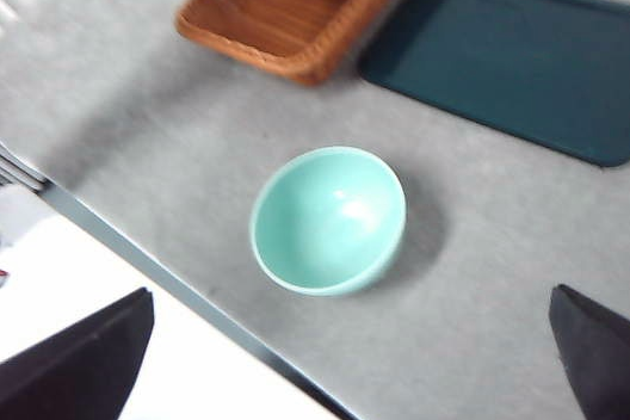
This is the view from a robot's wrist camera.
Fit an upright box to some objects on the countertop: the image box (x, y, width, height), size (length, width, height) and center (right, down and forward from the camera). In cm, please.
1. mint green bowl: [251, 147, 155, 149], [11.6, 11.6, 6.0], [1.5, 1.3, 42.3] cm

